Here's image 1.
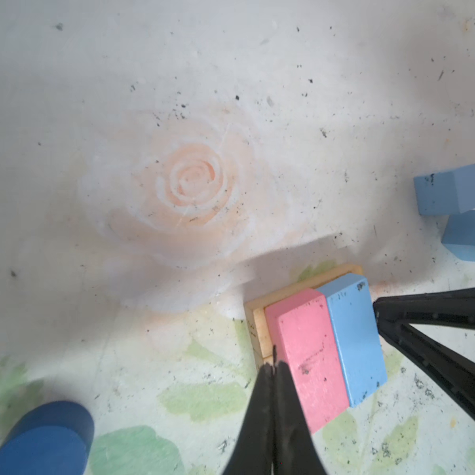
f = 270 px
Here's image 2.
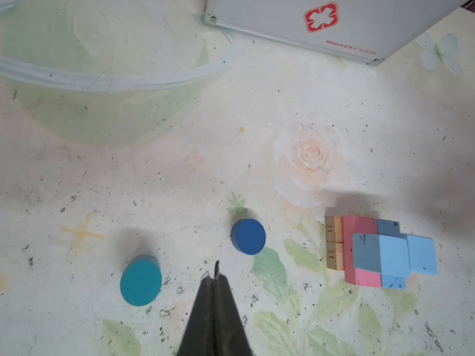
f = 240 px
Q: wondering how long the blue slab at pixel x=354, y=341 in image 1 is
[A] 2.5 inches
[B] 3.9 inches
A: A
